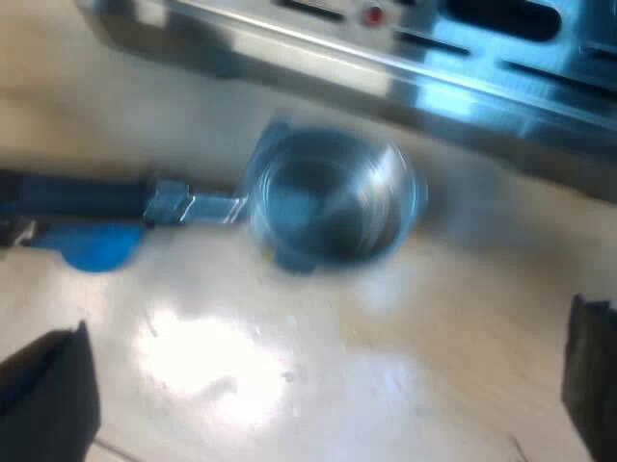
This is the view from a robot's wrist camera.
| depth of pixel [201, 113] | 14 in. |
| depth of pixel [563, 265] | 12 in. |
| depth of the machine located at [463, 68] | 10 in. |
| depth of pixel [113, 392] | 14 in. |
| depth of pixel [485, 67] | 10 in. |
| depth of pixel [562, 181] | 12 in. |
